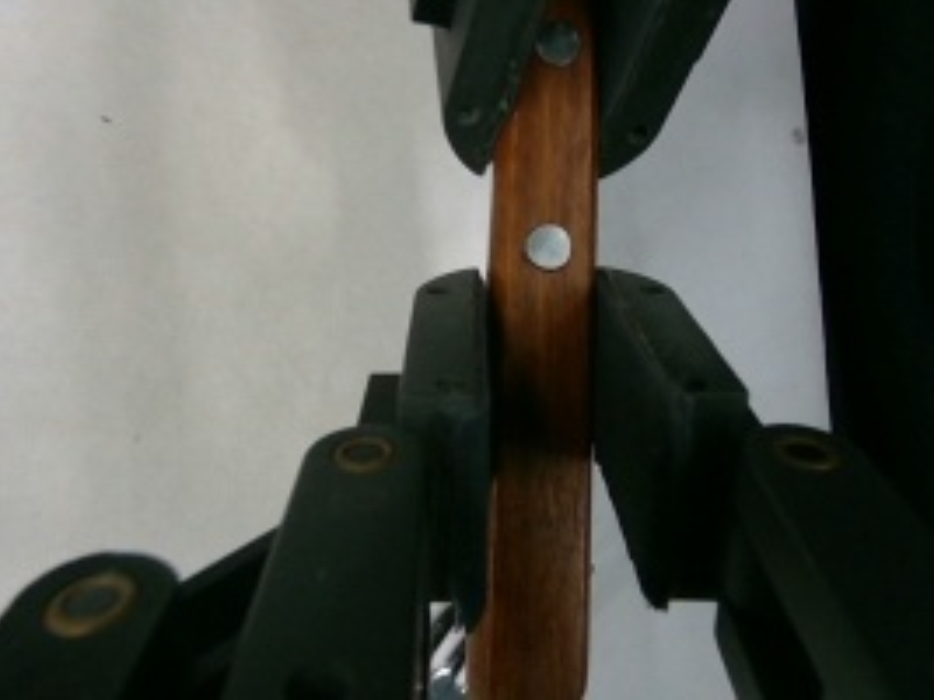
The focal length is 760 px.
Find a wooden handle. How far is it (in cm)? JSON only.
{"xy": [529, 642], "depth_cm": 8.7}
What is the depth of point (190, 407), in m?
0.156
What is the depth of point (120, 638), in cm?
4.8
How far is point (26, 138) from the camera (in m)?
0.157
